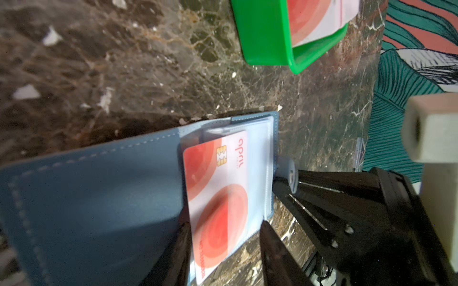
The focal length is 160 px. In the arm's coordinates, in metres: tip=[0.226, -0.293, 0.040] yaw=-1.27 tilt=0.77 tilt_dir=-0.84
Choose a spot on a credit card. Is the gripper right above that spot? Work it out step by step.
Credit card: pixel (218, 193)
Spot straight below the gripper: (219, 225)
Gap right in the picture ≈ -0.001 m
Gap up in the picture ≈ 0.020 m
Picture right, in the arm's axes = (cos(yaw), sin(yaw)) = (cos(-1.27), sin(-1.27)) = (0.296, -0.955)
Picture up, in the arm's axes = (-sin(yaw), cos(yaw)) = (0.955, 0.296)
Move = gap right × picture right + gap up × picture up = -0.001 × (0.296, -0.955) + 0.020 × (0.955, 0.296) = (0.019, 0.007) m
Goal = tip + move = (0.226, -0.293) + (0.019, 0.007) = (0.245, -0.286) m
Length of the move = √(0.019² + 0.007²) = 0.02025 m
Lined up (within 0.02 m)? 0.02025 ≥ 0.02, so no
